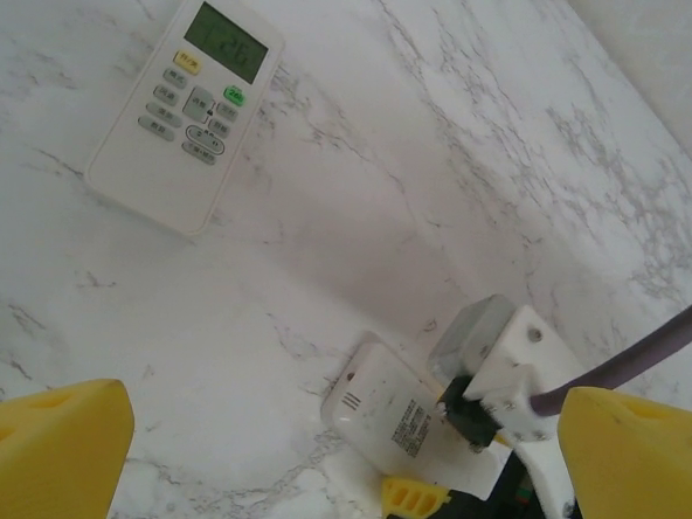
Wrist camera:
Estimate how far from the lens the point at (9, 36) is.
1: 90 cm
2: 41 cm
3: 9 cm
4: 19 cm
4: 19 cm
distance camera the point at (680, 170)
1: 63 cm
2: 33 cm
1: 63 cm
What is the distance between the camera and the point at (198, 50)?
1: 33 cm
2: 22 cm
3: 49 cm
2: 22 cm
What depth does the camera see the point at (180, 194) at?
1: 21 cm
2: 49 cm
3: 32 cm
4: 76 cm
1: 21 cm
